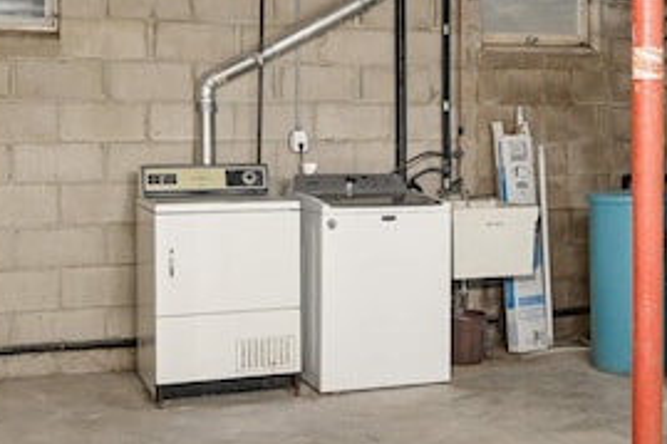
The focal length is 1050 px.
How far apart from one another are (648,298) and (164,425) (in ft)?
7.27

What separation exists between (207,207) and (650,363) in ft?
7.42

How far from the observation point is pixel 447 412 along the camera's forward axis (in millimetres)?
4191

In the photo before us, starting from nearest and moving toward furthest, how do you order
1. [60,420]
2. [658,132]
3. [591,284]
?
[658,132] < [60,420] < [591,284]

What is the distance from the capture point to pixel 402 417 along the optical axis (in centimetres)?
413

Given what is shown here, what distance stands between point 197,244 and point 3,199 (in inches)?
39.2

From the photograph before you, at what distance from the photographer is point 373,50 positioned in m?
5.11

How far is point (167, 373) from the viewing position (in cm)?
433

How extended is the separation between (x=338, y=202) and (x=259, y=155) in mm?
616

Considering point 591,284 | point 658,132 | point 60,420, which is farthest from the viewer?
point 591,284

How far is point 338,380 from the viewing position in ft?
14.7

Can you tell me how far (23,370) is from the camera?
4824 mm

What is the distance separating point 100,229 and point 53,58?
80 cm

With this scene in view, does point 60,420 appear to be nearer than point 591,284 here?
Yes

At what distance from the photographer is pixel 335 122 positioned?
510cm

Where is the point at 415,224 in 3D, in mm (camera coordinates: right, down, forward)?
(352, 7, 4516)

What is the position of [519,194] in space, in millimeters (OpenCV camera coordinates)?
(915, -137, 5142)

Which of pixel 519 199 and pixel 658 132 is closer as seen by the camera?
pixel 658 132

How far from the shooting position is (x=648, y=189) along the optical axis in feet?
8.05

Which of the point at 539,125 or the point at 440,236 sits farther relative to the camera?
the point at 539,125

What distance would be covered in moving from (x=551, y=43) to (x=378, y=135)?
107 cm

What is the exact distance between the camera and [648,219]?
2.46 metres

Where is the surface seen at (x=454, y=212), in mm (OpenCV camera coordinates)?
(566, -50, 4882)
